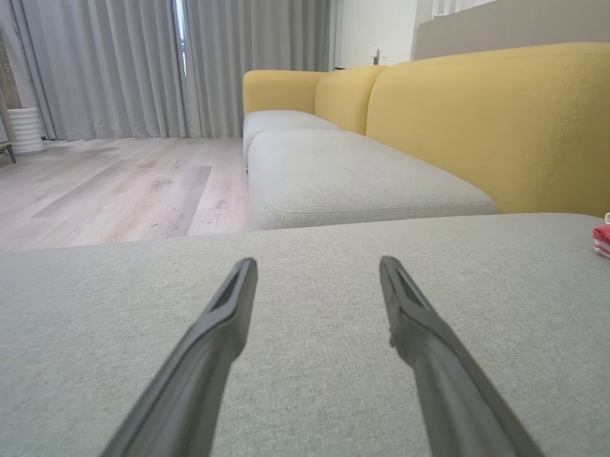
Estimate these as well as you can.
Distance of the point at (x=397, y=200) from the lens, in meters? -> Its depth is about 0.643 meters.
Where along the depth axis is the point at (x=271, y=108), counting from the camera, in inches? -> The camera is 104.1 inches from the point at (x=271, y=108).
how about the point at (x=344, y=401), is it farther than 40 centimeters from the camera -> No
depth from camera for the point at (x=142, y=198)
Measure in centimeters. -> It's roughly 163.5 centimeters from the lens.
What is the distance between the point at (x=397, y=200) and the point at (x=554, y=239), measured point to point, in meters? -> About 0.295 meters apart.
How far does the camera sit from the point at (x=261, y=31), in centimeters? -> The point at (x=261, y=31) sits about 316.6 centimeters away.
